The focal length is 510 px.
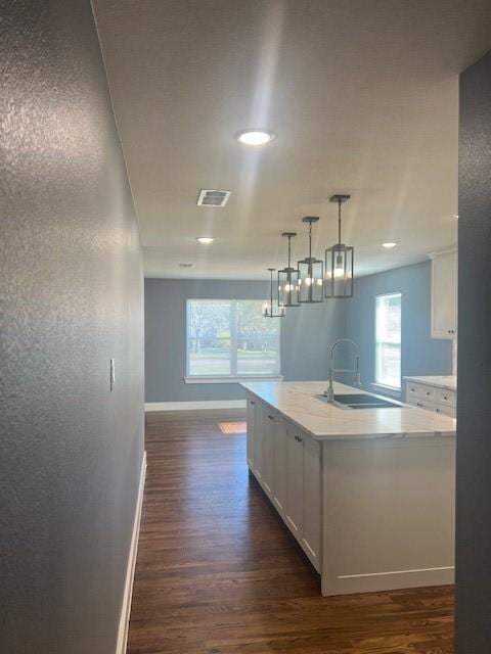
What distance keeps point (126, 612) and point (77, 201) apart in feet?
6.94

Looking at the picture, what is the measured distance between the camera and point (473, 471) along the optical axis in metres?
1.60

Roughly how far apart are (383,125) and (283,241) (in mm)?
2756

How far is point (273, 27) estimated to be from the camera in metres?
1.35

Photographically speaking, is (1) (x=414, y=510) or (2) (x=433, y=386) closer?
(1) (x=414, y=510)

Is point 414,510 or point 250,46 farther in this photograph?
point 414,510

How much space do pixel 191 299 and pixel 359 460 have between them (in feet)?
21.3

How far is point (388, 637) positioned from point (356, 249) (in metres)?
3.81

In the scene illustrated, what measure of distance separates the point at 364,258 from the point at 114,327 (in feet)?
15.4

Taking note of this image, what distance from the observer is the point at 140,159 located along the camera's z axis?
95.0 inches

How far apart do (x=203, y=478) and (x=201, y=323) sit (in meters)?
4.44

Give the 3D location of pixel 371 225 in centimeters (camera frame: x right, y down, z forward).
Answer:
(99, -80, 398)

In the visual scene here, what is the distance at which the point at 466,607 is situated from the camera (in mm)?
1606

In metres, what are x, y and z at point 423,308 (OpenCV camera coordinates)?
(2.25, -0.24, 6.40)

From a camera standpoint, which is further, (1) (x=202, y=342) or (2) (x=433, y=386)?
(1) (x=202, y=342)

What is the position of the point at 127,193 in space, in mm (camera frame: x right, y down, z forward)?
(-620, -701, 2660)

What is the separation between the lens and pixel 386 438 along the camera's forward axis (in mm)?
2801

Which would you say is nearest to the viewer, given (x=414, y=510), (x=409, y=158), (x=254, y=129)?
(x=254, y=129)

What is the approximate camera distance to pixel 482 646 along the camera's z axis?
152cm

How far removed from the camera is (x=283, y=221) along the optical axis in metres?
3.86

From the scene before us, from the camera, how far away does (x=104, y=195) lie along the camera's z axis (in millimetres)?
1577

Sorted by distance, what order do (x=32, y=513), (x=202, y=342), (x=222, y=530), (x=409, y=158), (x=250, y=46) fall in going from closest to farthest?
(x=32, y=513)
(x=250, y=46)
(x=409, y=158)
(x=222, y=530)
(x=202, y=342)

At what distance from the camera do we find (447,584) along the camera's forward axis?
288 cm
